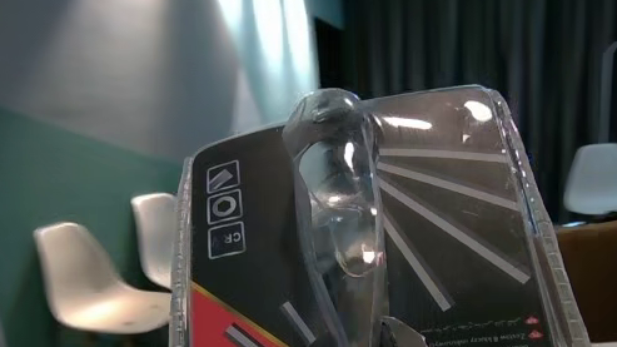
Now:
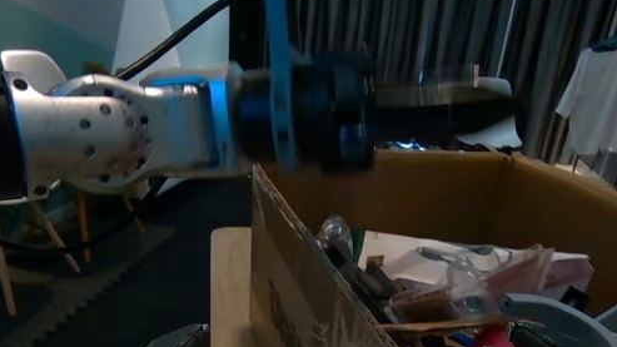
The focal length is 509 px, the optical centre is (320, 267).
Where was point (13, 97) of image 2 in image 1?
moved
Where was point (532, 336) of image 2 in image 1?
on the gripper
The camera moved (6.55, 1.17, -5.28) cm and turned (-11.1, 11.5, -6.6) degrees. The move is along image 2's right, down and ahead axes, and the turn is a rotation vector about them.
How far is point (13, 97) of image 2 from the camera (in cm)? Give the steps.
Same point in image 1: it moved, so can't triangulate
Depth ≈ 22.5 cm
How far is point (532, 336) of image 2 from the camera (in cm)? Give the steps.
Same point in image 1: it moves with the camera, so can't triangulate
Depth ≈ 10.0 cm
